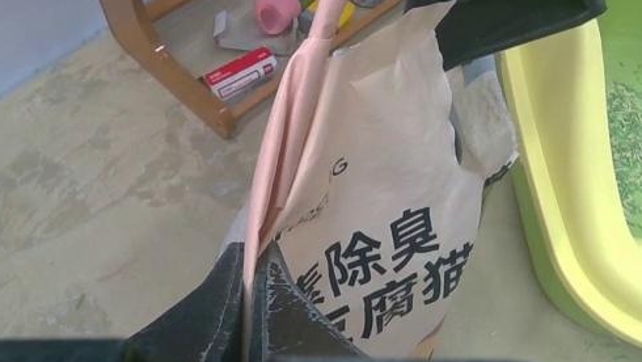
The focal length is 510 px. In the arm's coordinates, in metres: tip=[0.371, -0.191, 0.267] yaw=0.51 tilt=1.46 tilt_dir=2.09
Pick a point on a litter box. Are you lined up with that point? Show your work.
Litter box: pixel (600, 93)
Going straight down, the gripper lands at: (254, 255)
Gap right in the image ≈ 0.209 m
Gap up in the image ≈ 0.163 m
Image right, in the arm's axes = (cos(yaw), sin(yaw)) = (cos(0.51), sin(0.51)) = (0.873, 0.488)
Image up, in the arm's axes = (-sin(yaw), cos(yaw)) = (-0.488, 0.873)
Move = gap right * image right + gap up * image up = 0.209 * (0.873, 0.488) + 0.163 * (-0.488, 0.873) = (0.103, 0.244) m
Goal = tip + move = (0.371, -0.191) + (0.103, 0.244) = (0.474, 0.053) m
Distance to move = sqrt(0.103^2 + 0.244^2) = 0.265 m
Lined up (within 0.02 m)? 0.265 >= 0.02, so no
